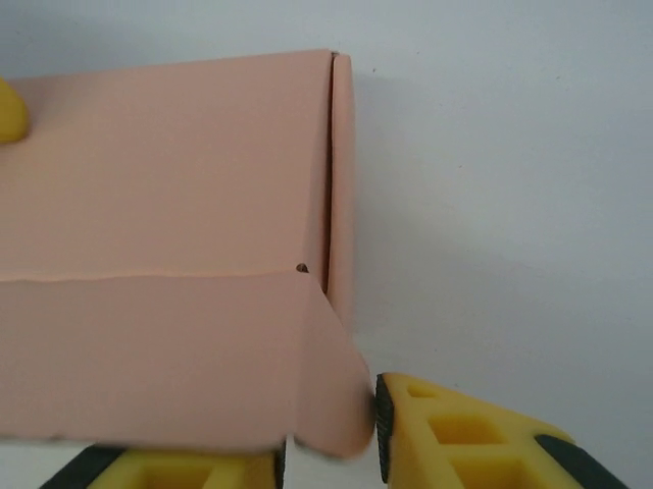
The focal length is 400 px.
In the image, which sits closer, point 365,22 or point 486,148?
point 486,148

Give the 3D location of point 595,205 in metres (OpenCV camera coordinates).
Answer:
(0.125, -0.018, 0.186)

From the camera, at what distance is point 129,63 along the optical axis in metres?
0.223

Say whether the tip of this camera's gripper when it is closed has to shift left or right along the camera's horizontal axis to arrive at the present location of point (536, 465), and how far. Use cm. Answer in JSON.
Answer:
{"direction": "right", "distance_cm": 2.8}

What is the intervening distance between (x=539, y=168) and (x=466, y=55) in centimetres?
7.7

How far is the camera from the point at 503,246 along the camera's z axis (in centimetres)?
17.9

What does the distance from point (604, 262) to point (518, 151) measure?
0.213 ft

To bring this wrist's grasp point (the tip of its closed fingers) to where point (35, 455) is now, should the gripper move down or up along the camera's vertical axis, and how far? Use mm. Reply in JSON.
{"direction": "down", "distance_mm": 46}

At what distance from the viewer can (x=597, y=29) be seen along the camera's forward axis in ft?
0.737

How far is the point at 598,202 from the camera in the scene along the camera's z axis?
0.186 meters

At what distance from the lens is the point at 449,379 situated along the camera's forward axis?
6.28 inches

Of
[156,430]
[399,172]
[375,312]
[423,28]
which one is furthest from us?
[423,28]

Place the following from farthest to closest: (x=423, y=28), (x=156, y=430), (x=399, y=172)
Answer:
(x=423, y=28), (x=399, y=172), (x=156, y=430)

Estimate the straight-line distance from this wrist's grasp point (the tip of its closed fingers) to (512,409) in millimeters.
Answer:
99

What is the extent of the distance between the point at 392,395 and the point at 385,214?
0.116 metres

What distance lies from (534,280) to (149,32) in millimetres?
247

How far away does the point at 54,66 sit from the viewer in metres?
0.223

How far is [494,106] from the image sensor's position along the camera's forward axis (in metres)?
0.207

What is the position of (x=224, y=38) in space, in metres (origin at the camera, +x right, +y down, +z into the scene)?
(-0.060, -0.119, 0.228)

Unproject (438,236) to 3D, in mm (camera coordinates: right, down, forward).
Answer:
(50, -3, 181)

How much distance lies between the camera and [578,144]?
198 millimetres

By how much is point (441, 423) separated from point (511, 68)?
20.9 centimetres

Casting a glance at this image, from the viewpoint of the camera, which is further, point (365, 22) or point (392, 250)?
point (365, 22)

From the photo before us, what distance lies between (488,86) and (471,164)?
5.1 centimetres

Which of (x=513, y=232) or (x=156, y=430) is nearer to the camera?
(x=156, y=430)

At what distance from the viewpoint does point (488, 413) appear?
0.071m

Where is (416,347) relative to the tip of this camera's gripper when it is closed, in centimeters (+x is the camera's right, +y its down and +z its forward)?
(3.5, 0.7, 7.0)
